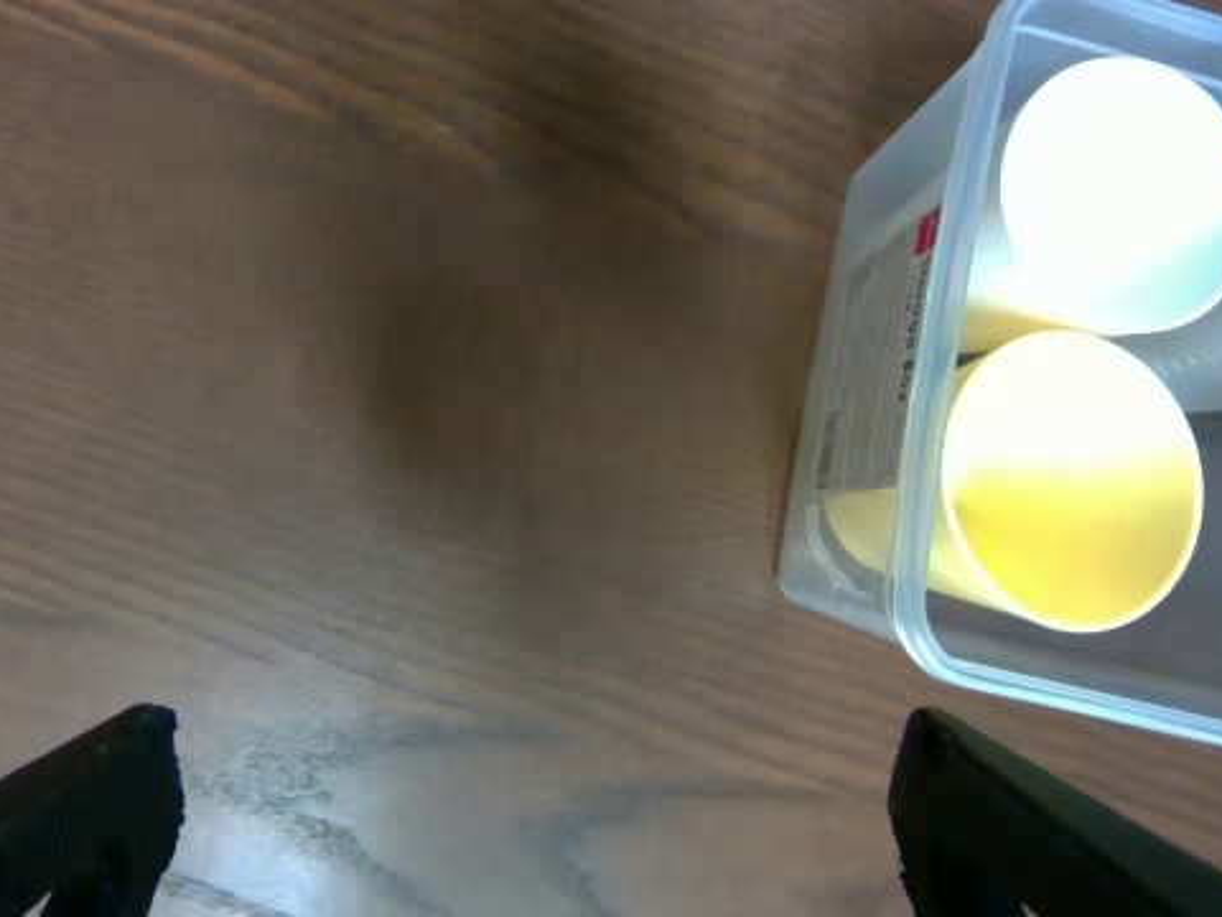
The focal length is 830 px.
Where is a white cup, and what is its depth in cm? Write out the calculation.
Position in the image: (1116, 230)
Endpoints: (1085, 62), (1118, 335)
Apparent size = √((1118 - 1085)² + (335 - 62)²) = 275 px
Actual size ≈ 7.4 cm
Depth = focal length · actual size / apparent size = 830 · 7.4 / 275 = 22.3 cm
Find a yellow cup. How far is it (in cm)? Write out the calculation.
Position in the image: (1070, 487)
Endpoints: (1055, 627), (1089, 336)
Apparent size = √((1089 - 1055)² + (627 - 336)²) = 293 px
Actual size ≈ 7.7 cm
Depth = focal length · actual size / apparent size = 830 · 7.7 / 293 = 21.8 cm
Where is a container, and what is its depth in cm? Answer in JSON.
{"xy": [1213, 673], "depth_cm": 31.0}
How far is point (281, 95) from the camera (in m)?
0.282
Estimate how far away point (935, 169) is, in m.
0.228
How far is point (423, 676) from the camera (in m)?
0.272
